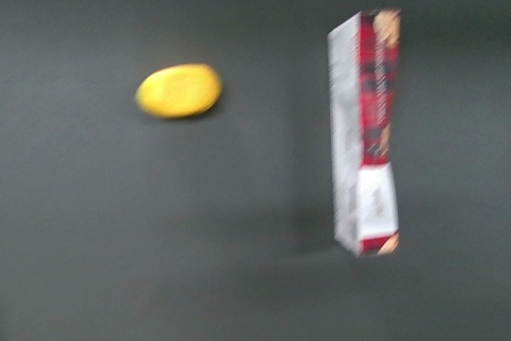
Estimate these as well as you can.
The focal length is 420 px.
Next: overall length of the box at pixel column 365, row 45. I'd say 8.7 in.
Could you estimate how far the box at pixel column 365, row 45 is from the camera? I'd say 14.6 in.
